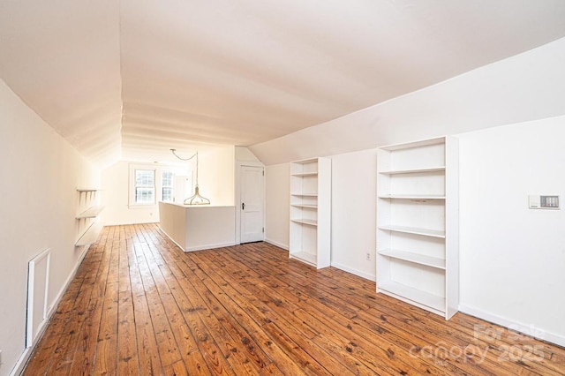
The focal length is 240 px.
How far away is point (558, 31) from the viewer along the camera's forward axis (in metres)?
1.62

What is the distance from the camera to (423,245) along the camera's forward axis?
124 inches

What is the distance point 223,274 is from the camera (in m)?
3.84

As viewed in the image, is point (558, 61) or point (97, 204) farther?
point (97, 204)

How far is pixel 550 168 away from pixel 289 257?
12.5 ft

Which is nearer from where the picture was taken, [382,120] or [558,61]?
[558,61]

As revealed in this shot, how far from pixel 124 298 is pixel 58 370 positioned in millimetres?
1251

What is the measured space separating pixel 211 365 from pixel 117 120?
3628 mm

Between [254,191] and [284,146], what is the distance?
64.1 inches

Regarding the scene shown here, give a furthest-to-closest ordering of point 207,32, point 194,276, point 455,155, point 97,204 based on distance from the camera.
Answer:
1. point 97,204
2. point 194,276
3. point 455,155
4. point 207,32

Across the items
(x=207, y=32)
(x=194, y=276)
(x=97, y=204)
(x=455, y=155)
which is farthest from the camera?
(x=97, y=204)

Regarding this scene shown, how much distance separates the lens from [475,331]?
234 centimetres

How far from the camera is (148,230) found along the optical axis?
7.83 m

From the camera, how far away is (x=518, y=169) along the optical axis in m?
2.34

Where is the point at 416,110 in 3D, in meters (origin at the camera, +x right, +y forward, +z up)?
(1.50, 2.75, 0.87)

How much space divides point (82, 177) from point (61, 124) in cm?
251

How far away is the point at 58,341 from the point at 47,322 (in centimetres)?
41

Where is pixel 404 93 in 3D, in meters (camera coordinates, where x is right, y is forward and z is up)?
(1.31, 2.62, 1.02)

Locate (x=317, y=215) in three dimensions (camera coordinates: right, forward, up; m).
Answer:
(0.62, 4.38, -0.50)

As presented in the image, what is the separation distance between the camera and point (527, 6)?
4.60ft

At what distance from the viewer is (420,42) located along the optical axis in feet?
5.74

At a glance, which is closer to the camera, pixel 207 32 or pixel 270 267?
pixel 207 32

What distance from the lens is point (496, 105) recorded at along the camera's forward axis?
2.28 meters
